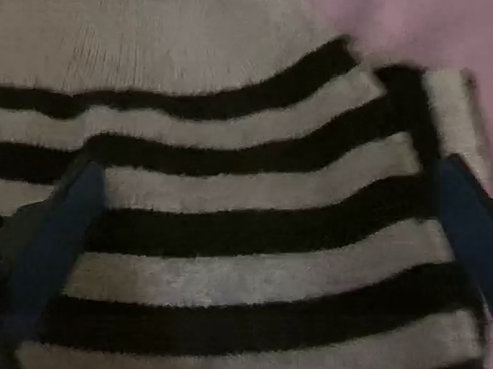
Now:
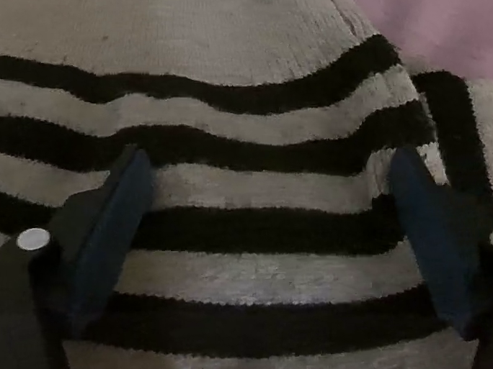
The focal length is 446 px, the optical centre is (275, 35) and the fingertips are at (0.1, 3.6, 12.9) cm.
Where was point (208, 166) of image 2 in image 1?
[166, 174]
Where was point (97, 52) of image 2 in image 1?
[67, 72]
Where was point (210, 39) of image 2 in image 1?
[172, 50]
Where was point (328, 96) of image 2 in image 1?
[288, 97]
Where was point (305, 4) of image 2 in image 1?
[264, 8]
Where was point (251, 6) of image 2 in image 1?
[211, 14]
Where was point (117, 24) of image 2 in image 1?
[83, 42]
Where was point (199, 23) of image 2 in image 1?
[161, 35]
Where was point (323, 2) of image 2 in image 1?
[282, 5]
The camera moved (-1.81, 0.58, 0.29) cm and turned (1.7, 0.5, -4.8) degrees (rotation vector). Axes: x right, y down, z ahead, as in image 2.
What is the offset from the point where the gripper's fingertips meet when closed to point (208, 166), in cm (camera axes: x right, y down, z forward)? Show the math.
Same point in image 1: (166, 174)
Lens distortion: too large to triangulate
Estimated depth ≈ 12.3 cm
Right of the camera ≈ -1.9 cm
Down from the camera ≈ 3.8 cm
From the fingertips = (right, down, depth) - fingertips = (-1.9, 3.8, 12.3) - (0.1, 3.6, 12.9) = (-2.0, 0.2, -0.6) cm
Between the fingers? maybe
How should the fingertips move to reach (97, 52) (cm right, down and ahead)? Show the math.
Same point in image 1: (67, 72)
Lens distortion: too large to triangulate
Estimated depth ≈ 16.2 cm
Right of the camera ≈ -6.8 cm
Down from the camera ≈ 0.7 cm
From the fingertips = (right, down, depth) - fingertips = (-6.8, 0.7, 16.2) - (0.1, 3.6, 12.9) = (-6.9, -2.9, 3.3) cm
Between the fingers? no
